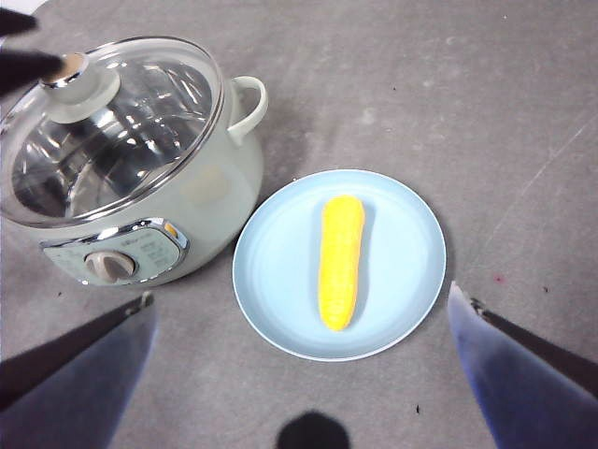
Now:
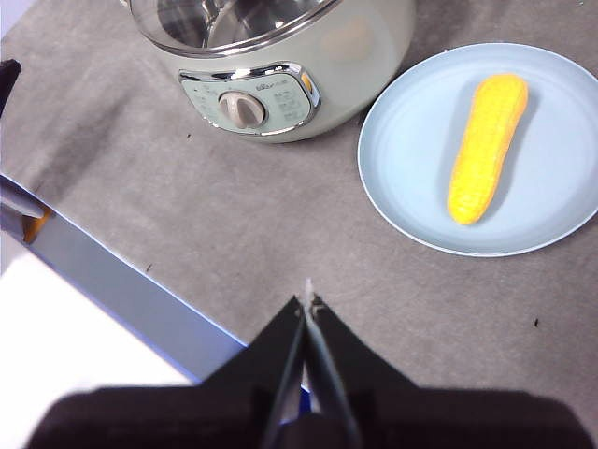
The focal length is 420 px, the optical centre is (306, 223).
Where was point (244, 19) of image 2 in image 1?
[105, 175]
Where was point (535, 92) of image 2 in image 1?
[370, 204]
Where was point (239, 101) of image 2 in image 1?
[105, 259]
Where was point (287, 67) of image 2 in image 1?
[149, 222]
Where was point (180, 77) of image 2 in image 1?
[41, 245]
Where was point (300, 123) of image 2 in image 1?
[172, 266]
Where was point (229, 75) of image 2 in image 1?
[93, 238]
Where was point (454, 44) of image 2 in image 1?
[300, 173]
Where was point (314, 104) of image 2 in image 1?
[182, 246]
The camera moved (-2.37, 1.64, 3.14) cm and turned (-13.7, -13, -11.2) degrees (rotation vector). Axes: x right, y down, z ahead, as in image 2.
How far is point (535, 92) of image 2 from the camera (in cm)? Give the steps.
In image 1: (370, 204)
Lens distortion: small
Without the rotation = (370, 204) rotated by (13.7, 13, 11.2) degrees = (491, 120)
Shift in x = 491 − 535 = -44 px
Pixels from centre = 491 − 306 = 185 px
Depth = (focal length × move right − pixels from centre × move ahead) / shift = (420 × (-2.37) − 185 × 3.14) / (-44) = (-995.4 − 580.9) / (-44) = -1576.3 / (-44) = 35.8 cm
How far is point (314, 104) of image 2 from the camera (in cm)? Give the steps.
In image 1: (182, 246)
Lens distortion: small
Without the rotation = (182, 246) rotated by (13.7, 13, 11.2) degrees = (287, 131)
Shift in x = 287 − 314 = -27 px
Pixels from centre = 287 − 306 = -19 px
Depth = (focal length × move right − pixels from centre × move ahead) / shift = (420 × (-2.37) − (-19) × 3.14) / (-27) = (-995.4 − (-59.66)) / (-27) = -935.74 / (-27) = 34.7 cm
